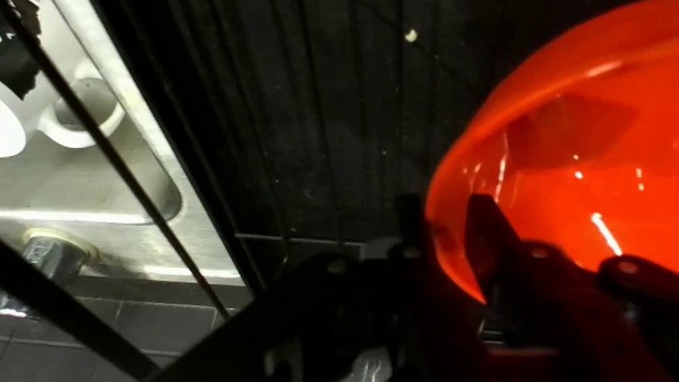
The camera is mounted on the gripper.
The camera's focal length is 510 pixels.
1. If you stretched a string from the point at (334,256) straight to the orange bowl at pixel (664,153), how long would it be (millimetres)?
123 mm
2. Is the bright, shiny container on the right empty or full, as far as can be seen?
It looks empty
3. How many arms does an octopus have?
An octopus has eight arms.
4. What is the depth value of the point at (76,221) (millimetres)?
372 mm
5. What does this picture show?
A black gripper is at the rim of a shiny orange-red bowl over a dark grooved surface, with a metal sink holding white dishes on the left.
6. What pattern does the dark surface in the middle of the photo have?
Long parallel lines or grooves
